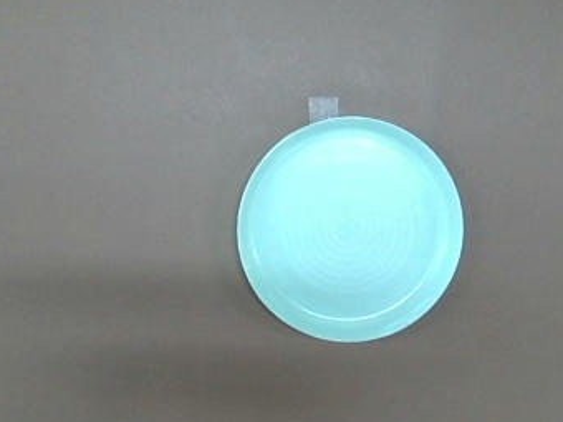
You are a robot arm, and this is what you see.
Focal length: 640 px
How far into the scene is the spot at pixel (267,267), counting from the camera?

about 21.1 inches

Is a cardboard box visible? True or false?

false

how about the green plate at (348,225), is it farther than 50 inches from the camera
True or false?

false

